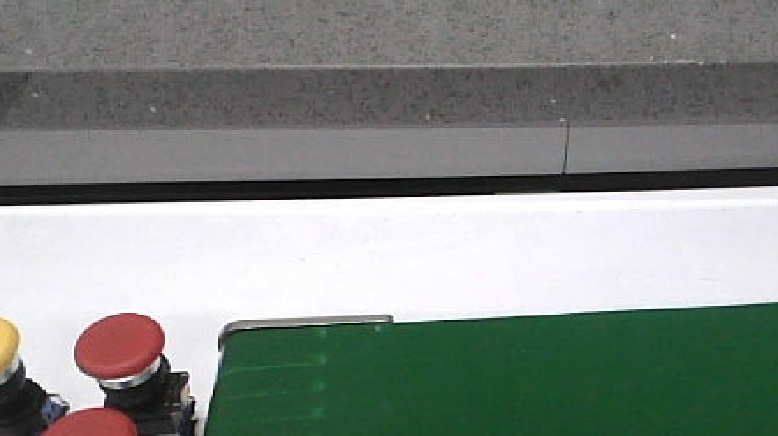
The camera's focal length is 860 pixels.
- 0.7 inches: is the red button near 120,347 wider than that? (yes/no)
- Yes.
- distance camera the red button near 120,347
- It's about 14.9 inches away.
